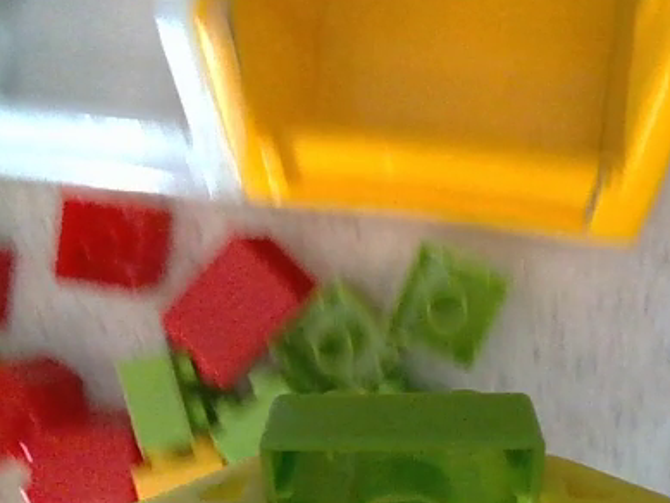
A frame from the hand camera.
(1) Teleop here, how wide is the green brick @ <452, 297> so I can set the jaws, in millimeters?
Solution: Roughly 29 mm.
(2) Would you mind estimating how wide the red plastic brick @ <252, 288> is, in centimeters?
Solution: Somewhere near 3.0 cm.
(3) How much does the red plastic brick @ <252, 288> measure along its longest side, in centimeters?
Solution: Somewhere around 4.5 cm.
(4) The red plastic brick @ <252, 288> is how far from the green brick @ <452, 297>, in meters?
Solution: Around 0.063 m.
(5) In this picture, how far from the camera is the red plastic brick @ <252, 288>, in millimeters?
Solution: Depth: 212 mm.
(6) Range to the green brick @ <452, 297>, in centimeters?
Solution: It's about 21.3 cm away.
